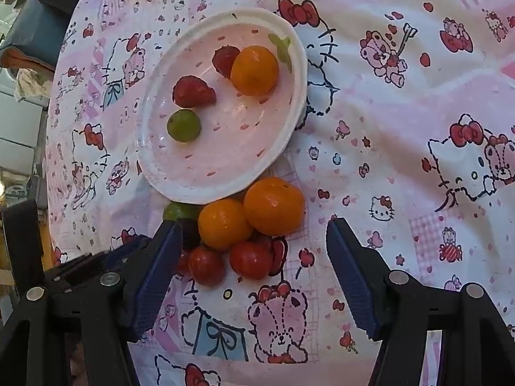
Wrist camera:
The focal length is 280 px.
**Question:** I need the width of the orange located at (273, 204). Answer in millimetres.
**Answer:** 42 mm wide.

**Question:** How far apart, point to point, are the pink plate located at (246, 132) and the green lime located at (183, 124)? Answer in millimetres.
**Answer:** Straight line: 63 mm.

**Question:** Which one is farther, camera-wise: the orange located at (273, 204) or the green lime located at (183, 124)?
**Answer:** Probably the green lime.

